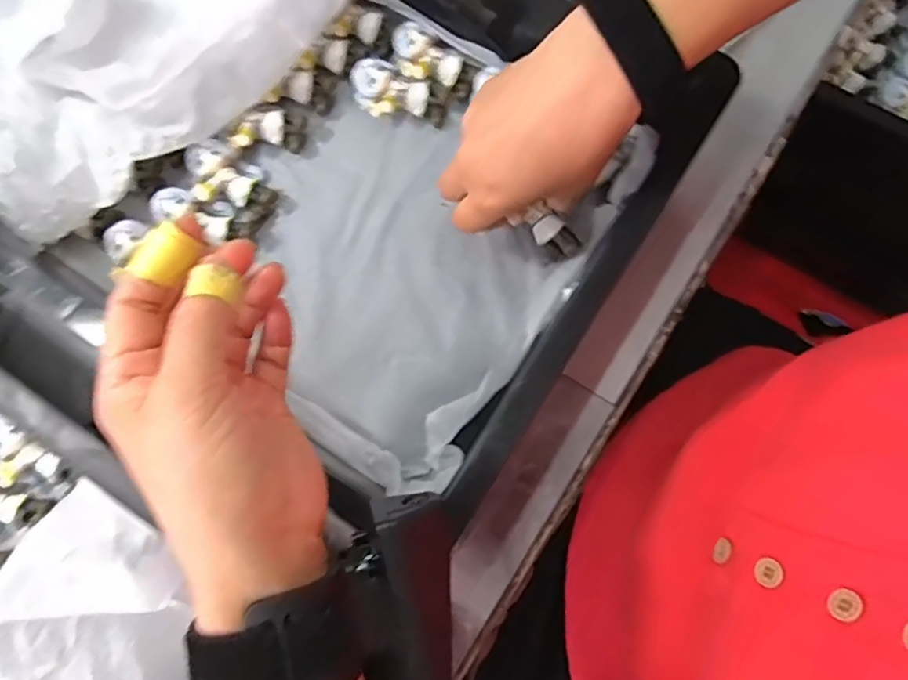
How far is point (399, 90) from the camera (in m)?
0.402
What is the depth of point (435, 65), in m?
0.407
